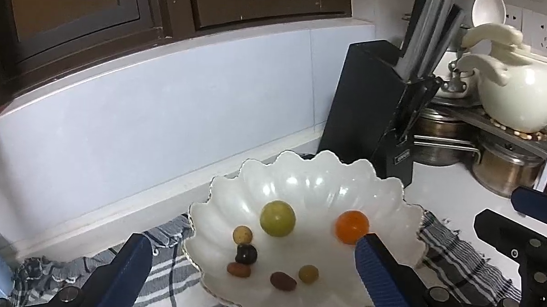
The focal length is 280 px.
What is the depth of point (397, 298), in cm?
7.2
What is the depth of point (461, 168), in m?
0.451
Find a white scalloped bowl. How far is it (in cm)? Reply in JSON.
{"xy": [386, 201], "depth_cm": 35.0}
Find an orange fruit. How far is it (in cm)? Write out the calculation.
Location: (352, 227)
Edges: (336, 238), (365, 214)
Size in pixels = √((365 − 336)² + (238 − 214)²) = 38 px
True size ≈ 4.7 cm
Distance from the camera = focal length × true size / size in pixels = 280 × 4.7 / 38 = 34.6 cm
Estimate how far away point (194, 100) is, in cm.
39.2
